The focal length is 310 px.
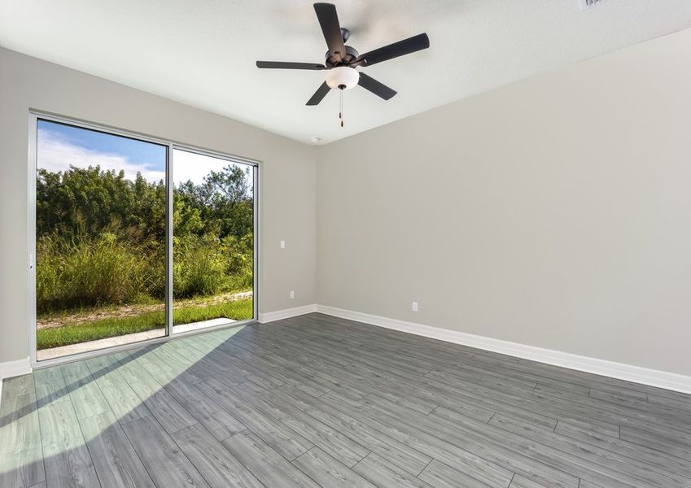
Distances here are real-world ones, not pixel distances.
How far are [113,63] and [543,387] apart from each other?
190 inches

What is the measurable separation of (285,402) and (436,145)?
3330mm

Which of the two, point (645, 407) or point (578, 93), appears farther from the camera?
point (578, 93)

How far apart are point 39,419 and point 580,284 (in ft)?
14.7

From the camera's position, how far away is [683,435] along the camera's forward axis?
1.95 metres

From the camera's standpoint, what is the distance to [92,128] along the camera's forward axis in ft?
10.7

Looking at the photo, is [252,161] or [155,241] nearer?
[155,241]

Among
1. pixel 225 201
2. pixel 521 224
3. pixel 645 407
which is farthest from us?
pixel 225 201

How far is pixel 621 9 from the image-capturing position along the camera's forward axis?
2236mm

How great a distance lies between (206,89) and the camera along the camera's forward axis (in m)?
3.43

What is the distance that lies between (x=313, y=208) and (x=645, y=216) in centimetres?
418

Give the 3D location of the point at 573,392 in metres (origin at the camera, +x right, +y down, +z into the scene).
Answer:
(1.83, 1.19, 2.49)

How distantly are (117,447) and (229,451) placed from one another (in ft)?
2.19

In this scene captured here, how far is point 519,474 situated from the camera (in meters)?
1.62

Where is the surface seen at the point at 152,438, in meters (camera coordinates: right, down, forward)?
(-1.18, 1.19, 1.90)

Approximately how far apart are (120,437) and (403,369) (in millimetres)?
2194

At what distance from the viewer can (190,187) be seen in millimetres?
3998

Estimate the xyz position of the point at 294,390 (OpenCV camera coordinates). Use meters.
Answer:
(-0.42, 1.19, 2.52)

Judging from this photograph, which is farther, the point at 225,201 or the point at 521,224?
the point at 225,201

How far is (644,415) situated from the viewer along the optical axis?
85.6 inches

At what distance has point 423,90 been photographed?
3.43 metres

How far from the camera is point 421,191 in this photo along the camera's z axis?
4.08 metres

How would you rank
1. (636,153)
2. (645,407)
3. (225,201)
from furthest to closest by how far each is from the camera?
(225,201) > (636,153) > (645,407)
